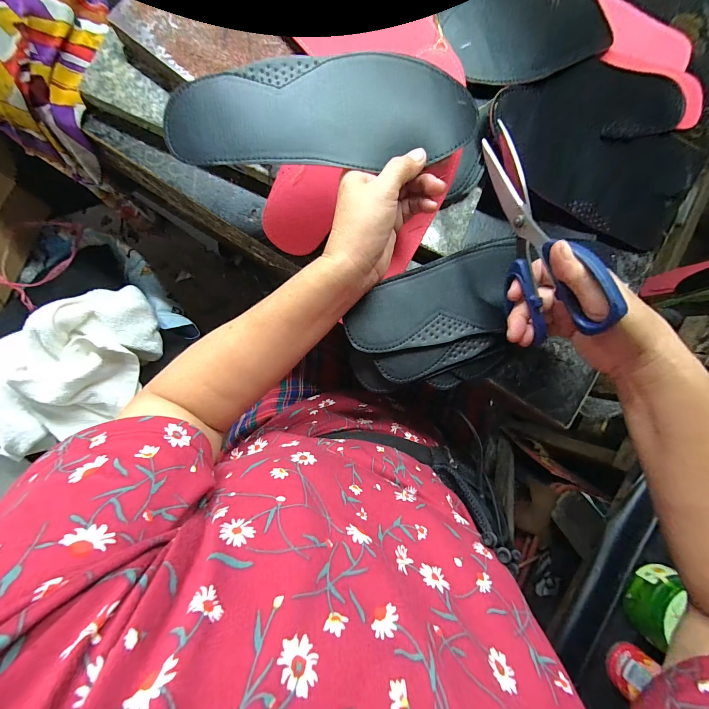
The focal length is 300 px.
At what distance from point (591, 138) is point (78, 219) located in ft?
4.18

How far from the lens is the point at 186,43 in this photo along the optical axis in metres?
0.28

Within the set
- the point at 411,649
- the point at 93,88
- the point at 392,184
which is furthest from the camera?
the point at 93,88

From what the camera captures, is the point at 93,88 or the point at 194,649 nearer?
the point at 194,649

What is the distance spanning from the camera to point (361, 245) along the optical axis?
0.23 meters

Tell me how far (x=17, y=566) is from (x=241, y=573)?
3.48 inches

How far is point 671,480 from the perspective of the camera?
0.23 m

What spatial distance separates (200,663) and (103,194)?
2.061ft

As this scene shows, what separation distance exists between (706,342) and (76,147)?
1.22 metres

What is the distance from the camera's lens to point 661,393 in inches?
8.70

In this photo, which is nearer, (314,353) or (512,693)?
(512,693)

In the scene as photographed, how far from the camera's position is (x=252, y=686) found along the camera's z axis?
4.49 inches

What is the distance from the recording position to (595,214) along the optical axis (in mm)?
346

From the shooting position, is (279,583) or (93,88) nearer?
(279,583)

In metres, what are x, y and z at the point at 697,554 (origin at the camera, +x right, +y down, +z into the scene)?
(0.253, 0.148, 0.222)

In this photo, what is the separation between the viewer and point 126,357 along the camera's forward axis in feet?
1.27

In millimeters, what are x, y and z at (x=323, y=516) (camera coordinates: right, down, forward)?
(-21, 109, 203)

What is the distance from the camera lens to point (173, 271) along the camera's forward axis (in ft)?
3.34

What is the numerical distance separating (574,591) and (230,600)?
0.60m

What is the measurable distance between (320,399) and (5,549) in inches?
12.36

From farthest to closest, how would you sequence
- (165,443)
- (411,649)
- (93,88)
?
(93,88) > (165,443) > (411,649)

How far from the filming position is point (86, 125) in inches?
11.97

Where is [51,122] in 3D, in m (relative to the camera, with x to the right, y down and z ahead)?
(-0.306, -0.235, 0.304)
